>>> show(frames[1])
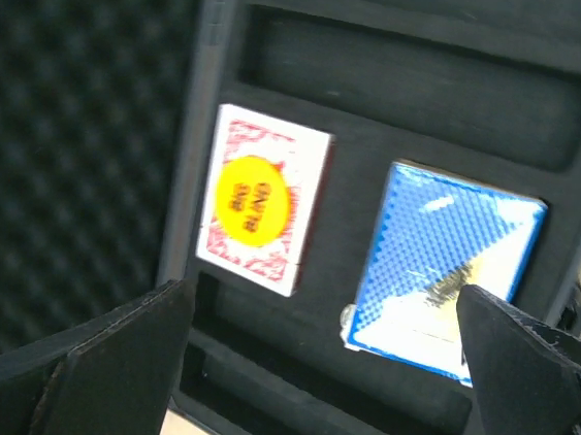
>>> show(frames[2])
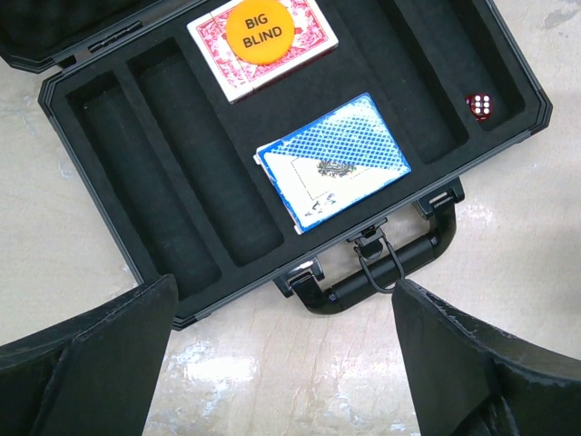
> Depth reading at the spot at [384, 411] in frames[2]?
~33.6 cm
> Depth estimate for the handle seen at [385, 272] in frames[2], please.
~31.4 cm
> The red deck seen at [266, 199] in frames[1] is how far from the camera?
~24.1 cm
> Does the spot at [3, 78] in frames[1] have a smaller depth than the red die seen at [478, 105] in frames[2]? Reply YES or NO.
YES
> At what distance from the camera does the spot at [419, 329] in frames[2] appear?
~11.3 cm
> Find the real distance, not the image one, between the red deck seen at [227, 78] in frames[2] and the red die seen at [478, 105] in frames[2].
~19.0 cm
